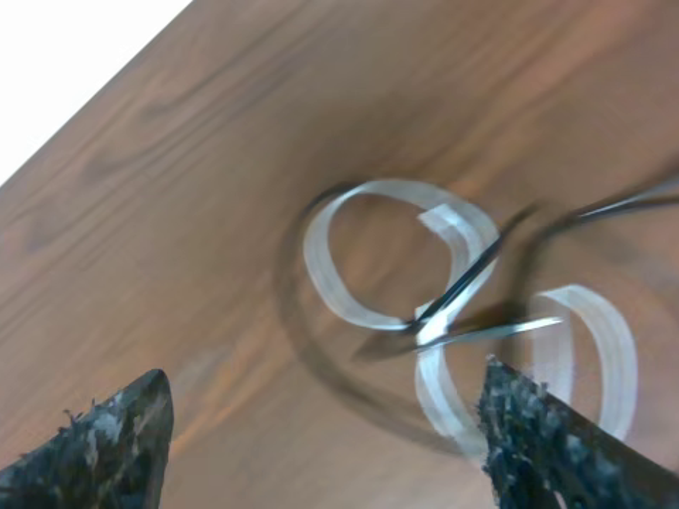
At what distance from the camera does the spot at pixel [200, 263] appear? 37.8 centimetres.
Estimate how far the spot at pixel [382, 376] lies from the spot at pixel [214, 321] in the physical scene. 14.0 centimetres.
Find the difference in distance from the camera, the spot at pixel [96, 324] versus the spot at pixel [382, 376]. 7.8 centimetres.
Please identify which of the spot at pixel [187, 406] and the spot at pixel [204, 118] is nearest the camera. The spot at pixel [187, 406].
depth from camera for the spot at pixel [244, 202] 38.1 centimetres.
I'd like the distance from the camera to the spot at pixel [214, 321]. 36.2 centimetres.
